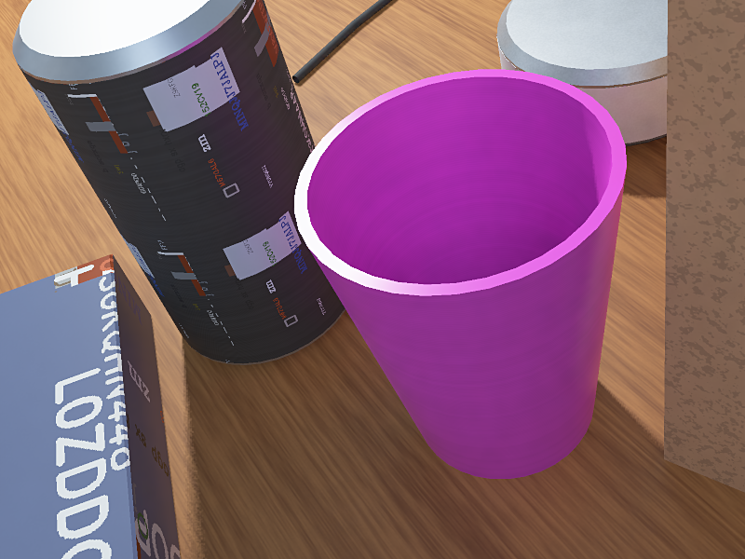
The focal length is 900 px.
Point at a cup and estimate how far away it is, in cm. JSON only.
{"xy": [466, 217], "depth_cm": 25.4}
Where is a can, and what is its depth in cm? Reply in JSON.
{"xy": [190, 159], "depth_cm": 23.5}
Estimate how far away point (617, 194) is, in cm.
18.7
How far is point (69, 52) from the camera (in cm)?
21.8
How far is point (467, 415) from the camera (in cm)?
22.2
